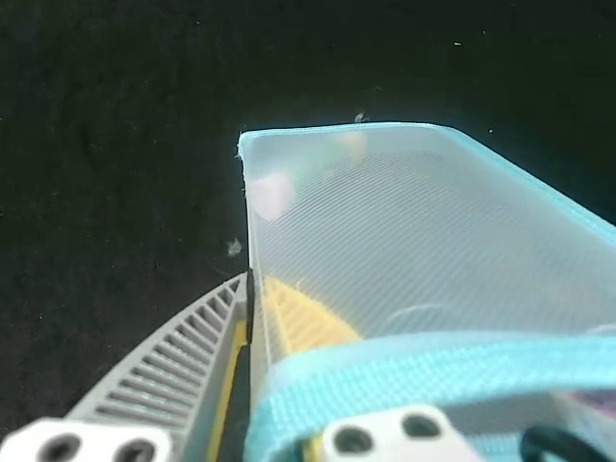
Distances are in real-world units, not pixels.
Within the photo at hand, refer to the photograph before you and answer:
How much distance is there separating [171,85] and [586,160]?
26.1cm

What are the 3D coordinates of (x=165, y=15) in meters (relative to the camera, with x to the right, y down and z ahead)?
(-0.082, -0.130, 0.273)

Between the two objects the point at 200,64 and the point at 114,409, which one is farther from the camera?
the point at 200,64

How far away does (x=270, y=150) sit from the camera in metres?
0.243

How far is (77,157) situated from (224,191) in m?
0.089

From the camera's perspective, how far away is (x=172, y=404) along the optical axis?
86mm

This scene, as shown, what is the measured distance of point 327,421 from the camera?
0.076m

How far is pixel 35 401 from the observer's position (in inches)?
10.08

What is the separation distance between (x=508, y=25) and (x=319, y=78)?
0.408 feet

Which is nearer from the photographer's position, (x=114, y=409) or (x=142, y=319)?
(x=114, y=409)

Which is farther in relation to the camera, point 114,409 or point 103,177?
point 103,177

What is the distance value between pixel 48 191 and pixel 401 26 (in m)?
0.238

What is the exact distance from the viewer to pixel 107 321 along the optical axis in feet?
0.843

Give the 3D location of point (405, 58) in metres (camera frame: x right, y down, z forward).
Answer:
(0.068, -0.105, 0.275)

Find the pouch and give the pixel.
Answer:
[404, 250]

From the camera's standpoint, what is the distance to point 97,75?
27.0 cm

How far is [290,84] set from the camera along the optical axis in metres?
0.273

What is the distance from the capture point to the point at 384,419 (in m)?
0.075
